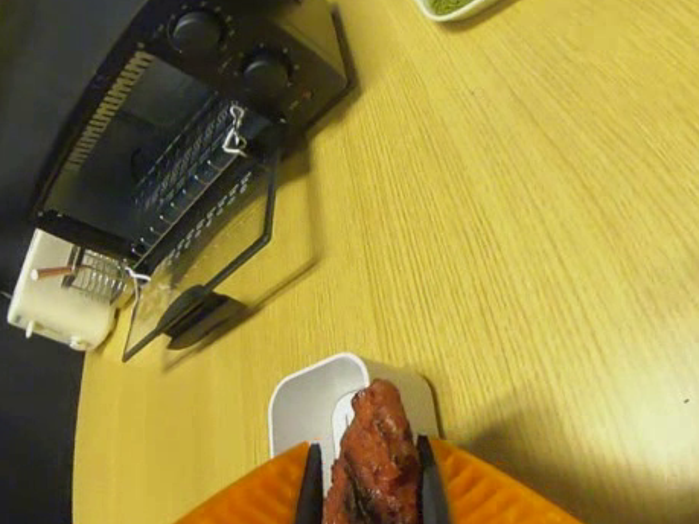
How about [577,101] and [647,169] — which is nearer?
[647,169]

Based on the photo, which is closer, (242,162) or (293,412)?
(293,412)

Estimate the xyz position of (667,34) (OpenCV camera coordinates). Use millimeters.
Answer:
(154, -123, 176)

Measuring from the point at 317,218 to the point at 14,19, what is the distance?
2.157 feet

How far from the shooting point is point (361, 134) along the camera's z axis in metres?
0.35

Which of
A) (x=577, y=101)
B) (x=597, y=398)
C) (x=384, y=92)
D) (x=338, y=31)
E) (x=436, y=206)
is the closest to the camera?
(x=597, y=398)

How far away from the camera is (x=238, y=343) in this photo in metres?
0.37

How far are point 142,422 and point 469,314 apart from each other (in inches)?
16.14

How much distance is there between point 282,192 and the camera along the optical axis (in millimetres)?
408

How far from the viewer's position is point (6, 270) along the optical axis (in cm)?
95.1

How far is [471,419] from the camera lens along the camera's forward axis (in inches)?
7.58

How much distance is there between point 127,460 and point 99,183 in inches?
14.24

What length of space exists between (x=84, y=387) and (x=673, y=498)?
0.85m

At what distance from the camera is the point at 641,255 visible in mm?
162

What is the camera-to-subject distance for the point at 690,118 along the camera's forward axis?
0.16 m

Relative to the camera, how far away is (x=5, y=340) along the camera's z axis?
1053mm

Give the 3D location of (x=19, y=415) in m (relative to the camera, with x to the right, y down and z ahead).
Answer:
(-0.933, 0.501, 1.098)

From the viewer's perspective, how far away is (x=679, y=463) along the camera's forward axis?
4.73 inches

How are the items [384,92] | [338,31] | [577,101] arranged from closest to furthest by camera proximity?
[577,101], [384,92], [338,31]

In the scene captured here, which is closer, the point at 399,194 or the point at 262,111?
the point at 399,194

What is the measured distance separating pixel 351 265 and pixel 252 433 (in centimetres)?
14.6

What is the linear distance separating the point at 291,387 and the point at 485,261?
11.4 centimetres

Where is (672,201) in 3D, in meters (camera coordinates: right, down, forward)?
(0.124, -0.025, 0.158)
